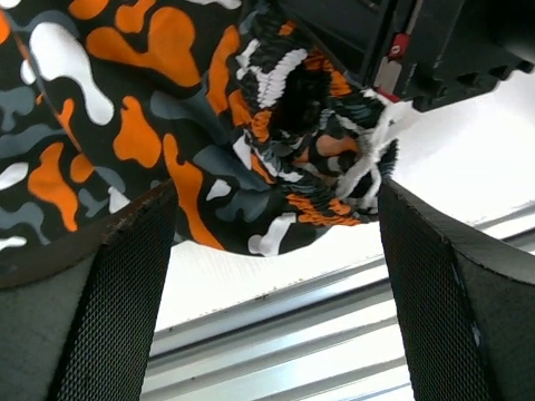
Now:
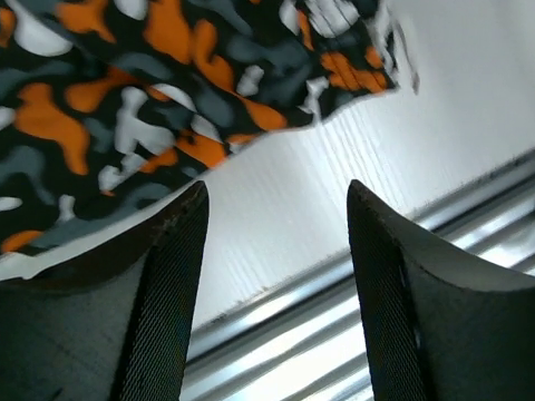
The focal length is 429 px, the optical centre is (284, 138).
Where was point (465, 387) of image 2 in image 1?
on the gripper
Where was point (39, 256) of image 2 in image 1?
hidden
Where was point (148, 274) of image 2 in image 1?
on the gripper
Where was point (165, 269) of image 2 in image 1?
on the gripper
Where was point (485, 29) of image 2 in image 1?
out of view
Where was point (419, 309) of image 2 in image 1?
on the gripper
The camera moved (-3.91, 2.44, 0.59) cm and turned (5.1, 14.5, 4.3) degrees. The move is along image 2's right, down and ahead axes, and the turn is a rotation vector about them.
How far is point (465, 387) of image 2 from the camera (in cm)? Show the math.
Same point in image 1: it moves with the camera, so can't triangulate
Depth ≈ 6.1 cm
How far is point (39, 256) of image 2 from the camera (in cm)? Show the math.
Same point in image 1: hidden, so can't triangulate
Depth ≈ 24.6 cm
